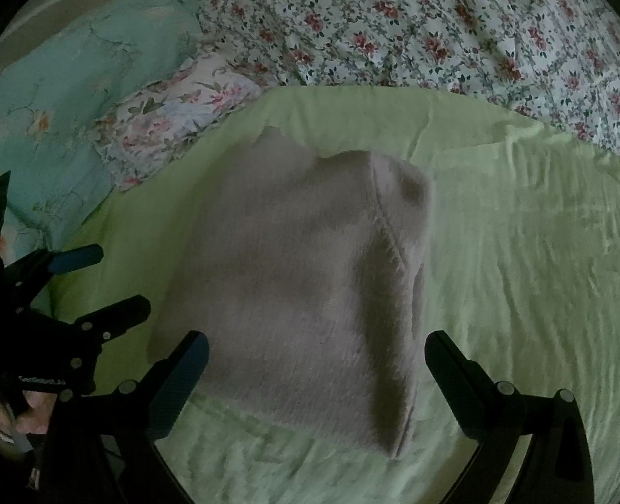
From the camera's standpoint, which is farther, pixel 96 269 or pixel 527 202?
pixel 96 269

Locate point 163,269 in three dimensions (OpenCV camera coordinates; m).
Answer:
(-0.185, 0.021, 0.288)

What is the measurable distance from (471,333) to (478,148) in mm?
266

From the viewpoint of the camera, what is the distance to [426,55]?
0.336 meters

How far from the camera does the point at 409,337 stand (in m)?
0.140

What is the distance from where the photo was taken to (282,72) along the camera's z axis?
50.6 centimetres

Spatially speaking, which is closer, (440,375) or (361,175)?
(440,375)

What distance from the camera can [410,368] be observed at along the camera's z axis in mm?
134

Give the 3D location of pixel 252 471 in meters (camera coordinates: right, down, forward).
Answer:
(-0.044, 0.161, 0.136)

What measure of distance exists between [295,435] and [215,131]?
0.553 meters

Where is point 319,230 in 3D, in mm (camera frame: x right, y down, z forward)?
(7, -15, 184)

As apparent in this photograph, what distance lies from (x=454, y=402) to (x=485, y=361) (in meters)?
0.119

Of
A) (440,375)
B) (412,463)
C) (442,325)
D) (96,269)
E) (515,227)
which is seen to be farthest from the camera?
(96,269)

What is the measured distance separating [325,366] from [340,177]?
0.155 metres

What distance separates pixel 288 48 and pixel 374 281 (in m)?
0.536

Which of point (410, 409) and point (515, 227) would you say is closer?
point (410, 409)

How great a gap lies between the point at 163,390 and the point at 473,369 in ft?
0.342

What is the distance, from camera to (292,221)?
0.193m

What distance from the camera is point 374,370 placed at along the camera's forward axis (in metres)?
0.145

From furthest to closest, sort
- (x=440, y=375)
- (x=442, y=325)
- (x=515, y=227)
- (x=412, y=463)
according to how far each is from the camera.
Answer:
(x=515, y=227) > (x=442, y=325) > (x=412, y=463) > (x=440, y=375)

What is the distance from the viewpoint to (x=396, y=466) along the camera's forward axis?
12.1 cm

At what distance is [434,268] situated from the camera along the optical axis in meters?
0.210

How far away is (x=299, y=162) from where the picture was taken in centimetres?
27.4
